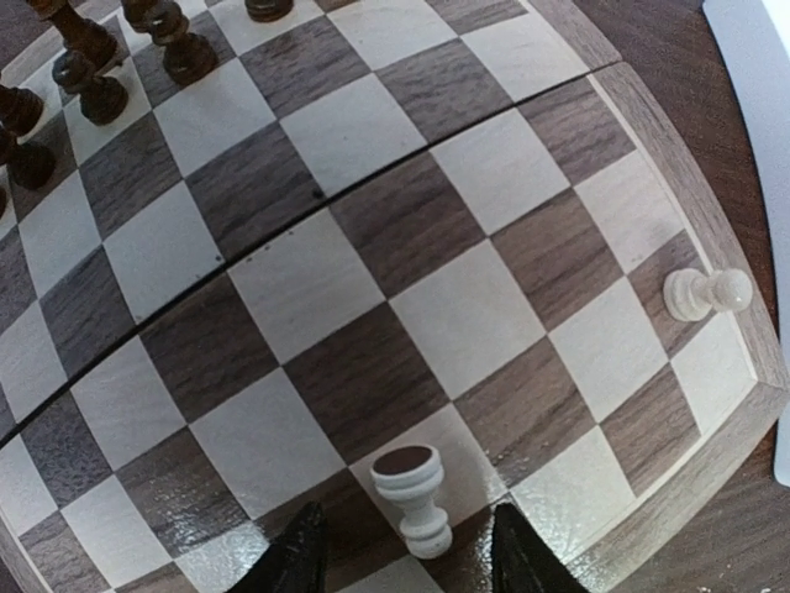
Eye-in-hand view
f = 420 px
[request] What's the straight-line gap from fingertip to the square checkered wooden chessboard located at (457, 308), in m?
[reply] Approximately 0.055 meters.
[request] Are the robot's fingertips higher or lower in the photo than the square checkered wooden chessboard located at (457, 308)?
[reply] Lower.
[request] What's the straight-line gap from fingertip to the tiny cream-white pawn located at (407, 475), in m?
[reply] Approximately 0.016 meters.
